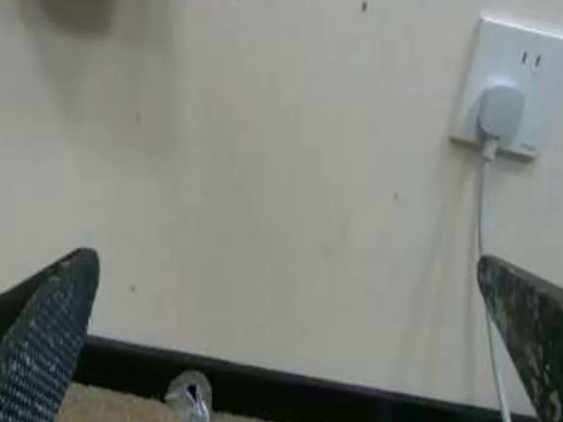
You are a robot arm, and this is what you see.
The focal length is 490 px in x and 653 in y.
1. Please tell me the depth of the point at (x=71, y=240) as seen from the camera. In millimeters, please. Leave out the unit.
538
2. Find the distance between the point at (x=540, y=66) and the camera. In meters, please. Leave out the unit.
0.471
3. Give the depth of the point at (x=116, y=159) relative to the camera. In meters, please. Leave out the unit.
0.508
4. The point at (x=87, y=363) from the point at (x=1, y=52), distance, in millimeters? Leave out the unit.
285
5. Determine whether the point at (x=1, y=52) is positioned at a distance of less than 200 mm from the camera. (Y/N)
N
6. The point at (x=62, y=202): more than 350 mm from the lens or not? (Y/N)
Y
